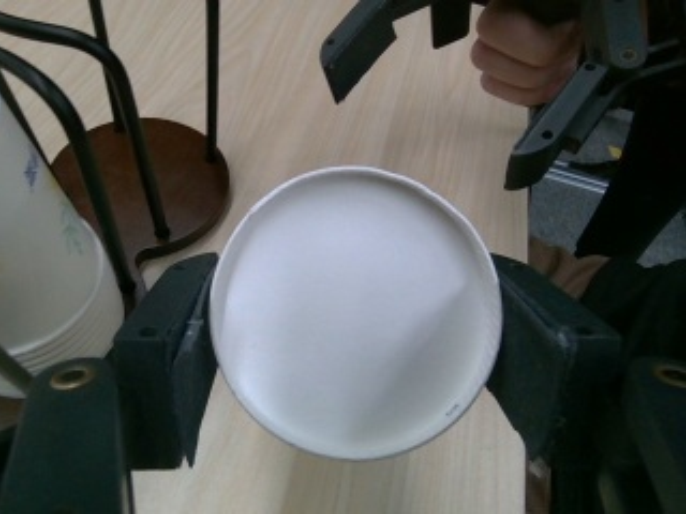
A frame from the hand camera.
(1) I'd like the distance from the camera to pixel <502, 33>.
[A] 216 mm [B] 408 mm [C] 771 mm
Solution: A
(2) Depth check: which is nearer the camera, pixel <502, 198> or pixel <341, 277>?
[A] pixel <502, 198> [B] pixel <341, 277>
Solution: B
(3) Camera distance of pixel <269, 91>?
[A] 355 mm [B] 163 mm [C] 771 mm
Solution: A
(4) Which is farther out, pixel <481, 31> or pixel <292, 118>?
[A] pixel <481, 31> [B] pixel <292, 118>
Solution: B
(5) Next, the distance between pixel <292, 118> and pixel <481, 31>.
[A] 337 mm [B] 157 mm
Solution: B
(6) Guess how far pixel <153, 41> is from the lens.
[A] 364 mm [B] 566 mm
Solution: A
(7) In the actual world, pixel <269, 91> is how far from pixel <502, 198>?
[A] 190 mm [B] 309 mm [C] 503 mm
Solution: A
